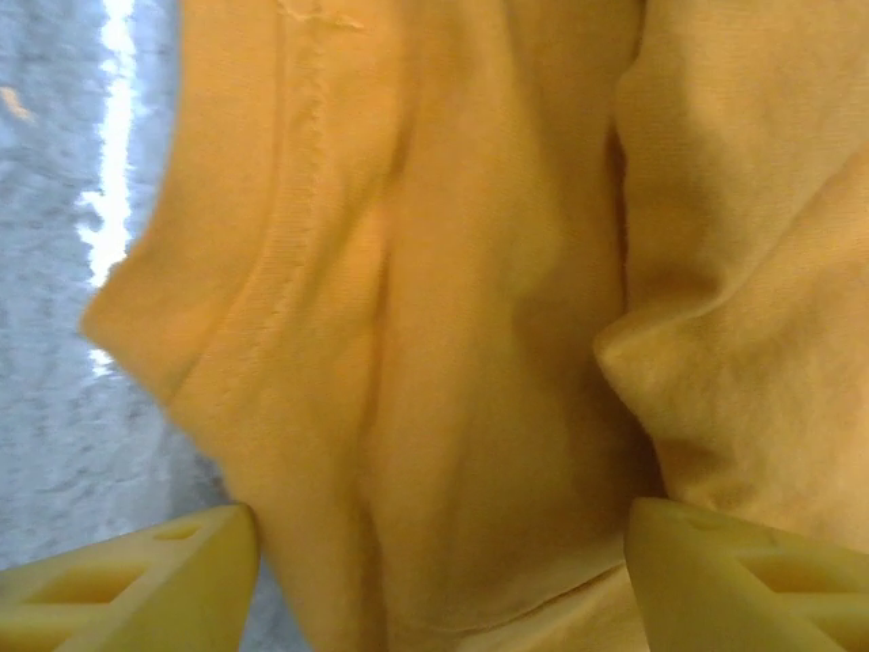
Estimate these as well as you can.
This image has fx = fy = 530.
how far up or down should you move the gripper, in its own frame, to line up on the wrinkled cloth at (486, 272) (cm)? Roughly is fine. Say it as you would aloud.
up by four centimetres

